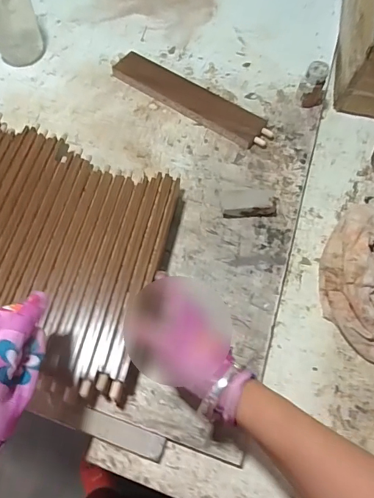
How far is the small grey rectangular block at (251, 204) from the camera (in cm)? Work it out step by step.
Endpoints: (220, 204), (276, 201)
True size ~ 7.4 cm
Size in the image = sqrt((276 - 220)**2 + (204 - 201)**2) = 56 px
Focal length ~ 390 px
Depth = focal length * true size / size in the image = 390 * 7.4 / 56 = 51.5 cm
